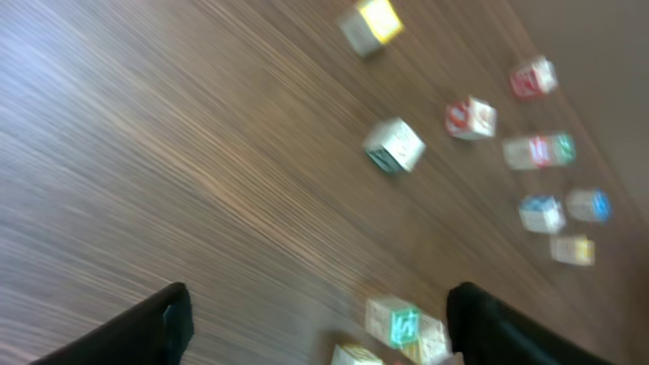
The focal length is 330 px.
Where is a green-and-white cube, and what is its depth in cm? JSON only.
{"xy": [392, 315], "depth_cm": 26.2}
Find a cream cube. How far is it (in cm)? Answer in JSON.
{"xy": [395, 147], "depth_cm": 26.4}
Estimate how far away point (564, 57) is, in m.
0.413
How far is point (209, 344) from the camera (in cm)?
22.3
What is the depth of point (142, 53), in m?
0.205
